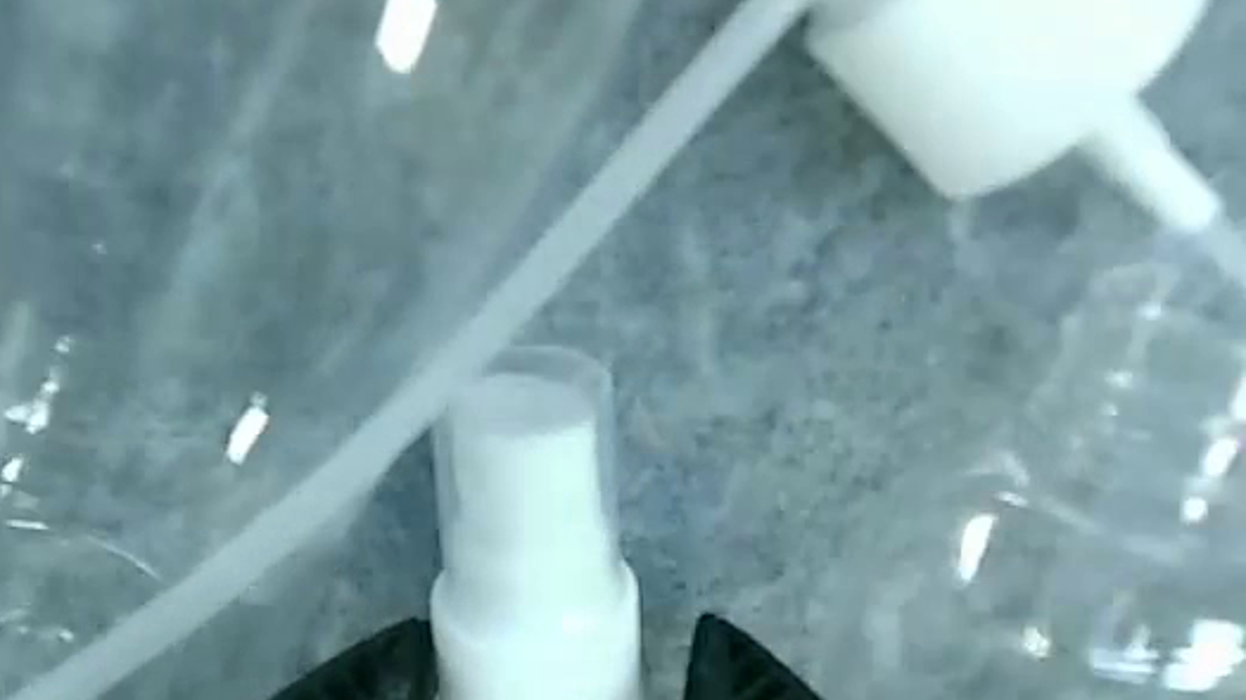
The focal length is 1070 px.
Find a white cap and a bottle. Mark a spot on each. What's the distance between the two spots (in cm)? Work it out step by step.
White cap: pixel (537, 594), depth: about 10.6 cm
Bottle: pixel (226, 138), depth: about 10.0 cm
Difference across the image: about 5.2 cm
Depth difference = 10.6 - 10.0 = 0.6 cm
Total distance = sqrt(difference across the image^2 + depth difference^2) = sqrt(5.2^2 + 0.6^2) = 5.2 cm
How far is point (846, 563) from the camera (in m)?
0.124
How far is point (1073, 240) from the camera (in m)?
0.104
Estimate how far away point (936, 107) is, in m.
0.085
